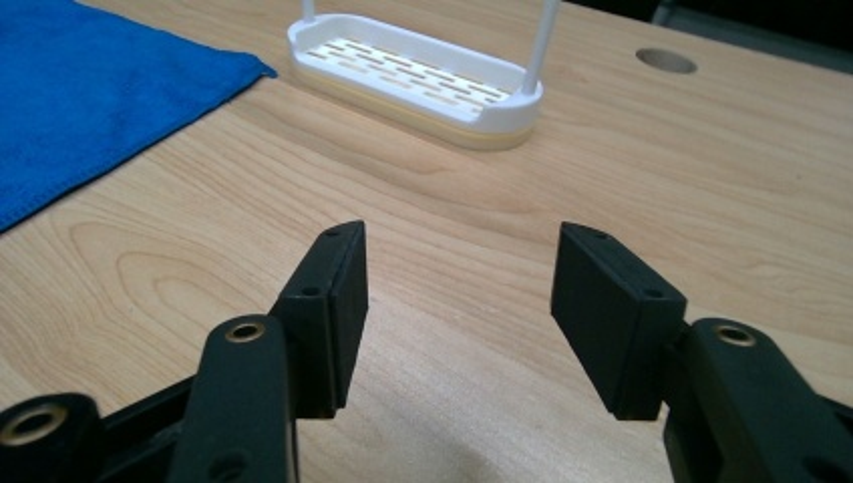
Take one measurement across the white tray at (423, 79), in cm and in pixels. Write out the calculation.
Physical size ~ 14.6 cm
Edge pixels: (298, 75), (540, 75)
Apparent size = 540 - 298 = 242 px
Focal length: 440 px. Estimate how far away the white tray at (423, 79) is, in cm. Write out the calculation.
Depth = focal length * physical size / apparent size = 440 * 14.6 / 242 = 26.5 cm
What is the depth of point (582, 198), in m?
0.221
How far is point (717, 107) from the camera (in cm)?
30.7
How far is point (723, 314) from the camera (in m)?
0.175
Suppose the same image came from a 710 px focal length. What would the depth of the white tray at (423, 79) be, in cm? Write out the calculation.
Depth = focal length * physical size / apparent size = 710 * 14.6 / 242 = 42.8 cm
